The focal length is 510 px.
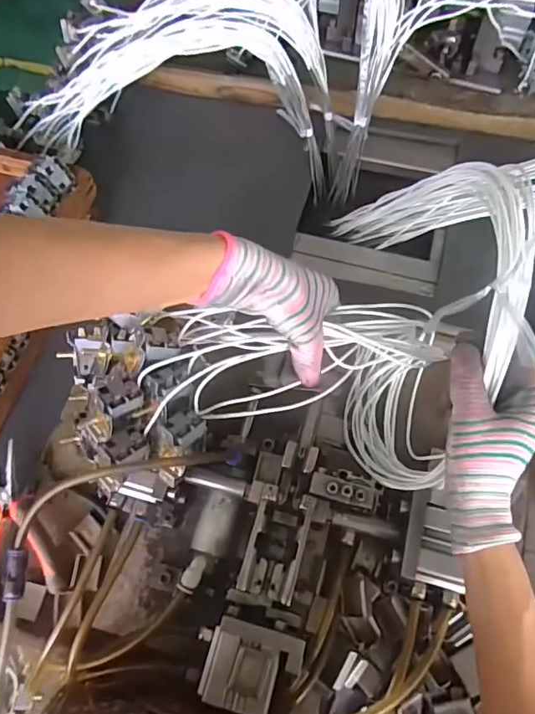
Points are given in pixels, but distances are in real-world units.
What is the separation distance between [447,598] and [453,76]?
722 millimetres

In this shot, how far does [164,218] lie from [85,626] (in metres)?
0.51

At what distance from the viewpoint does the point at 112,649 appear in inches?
17.58

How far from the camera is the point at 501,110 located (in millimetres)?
752

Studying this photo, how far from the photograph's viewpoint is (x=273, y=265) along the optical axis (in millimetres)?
347

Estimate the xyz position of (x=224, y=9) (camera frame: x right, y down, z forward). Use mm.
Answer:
(-51, -415, 604)

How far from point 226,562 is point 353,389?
8.51 inches

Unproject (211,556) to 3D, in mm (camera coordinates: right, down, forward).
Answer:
(-50, 178, 458)

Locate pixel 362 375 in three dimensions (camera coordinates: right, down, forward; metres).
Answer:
(0.103, 0.020, 0.546)

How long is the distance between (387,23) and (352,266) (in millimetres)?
276

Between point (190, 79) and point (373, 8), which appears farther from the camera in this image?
point (190, 79)

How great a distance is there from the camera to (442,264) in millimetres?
647

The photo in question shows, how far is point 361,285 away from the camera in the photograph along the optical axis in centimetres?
65.3

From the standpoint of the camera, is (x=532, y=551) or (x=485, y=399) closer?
(x=485, y=399)

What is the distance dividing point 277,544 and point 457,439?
22.0 centimetres

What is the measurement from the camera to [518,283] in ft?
1.15

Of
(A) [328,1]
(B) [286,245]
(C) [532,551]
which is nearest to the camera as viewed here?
(C) [532,551]

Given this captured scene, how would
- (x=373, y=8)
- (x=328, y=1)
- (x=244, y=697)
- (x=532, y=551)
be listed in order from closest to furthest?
(x=244, y=697), (x=532, y=551), (x=373, y=8), (x=328, y=1)

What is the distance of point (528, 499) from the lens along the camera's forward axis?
0.51 meters

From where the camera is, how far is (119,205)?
72.7 cm

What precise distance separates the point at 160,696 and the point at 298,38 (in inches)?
27.71

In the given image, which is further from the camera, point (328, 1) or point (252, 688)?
point (328, 1)

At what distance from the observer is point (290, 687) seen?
0.43m
